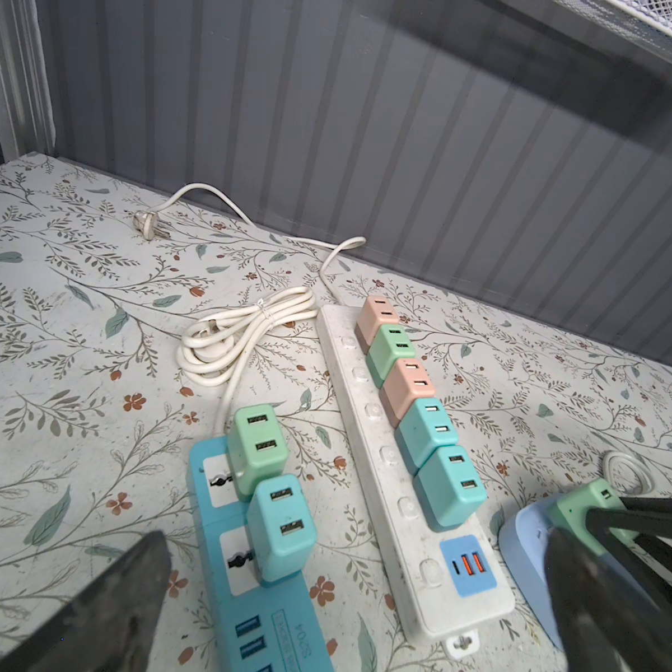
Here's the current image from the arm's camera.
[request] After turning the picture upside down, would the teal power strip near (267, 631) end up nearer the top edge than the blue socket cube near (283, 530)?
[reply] yes
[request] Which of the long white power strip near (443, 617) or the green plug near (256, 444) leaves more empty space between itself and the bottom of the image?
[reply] the green plug
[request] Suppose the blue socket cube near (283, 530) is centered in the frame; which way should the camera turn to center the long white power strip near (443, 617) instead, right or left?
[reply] right
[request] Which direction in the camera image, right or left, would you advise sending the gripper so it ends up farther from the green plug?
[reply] right
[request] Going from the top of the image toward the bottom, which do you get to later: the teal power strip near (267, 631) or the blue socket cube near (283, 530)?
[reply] the teal power strip
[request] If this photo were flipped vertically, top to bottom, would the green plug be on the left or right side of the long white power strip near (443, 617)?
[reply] left
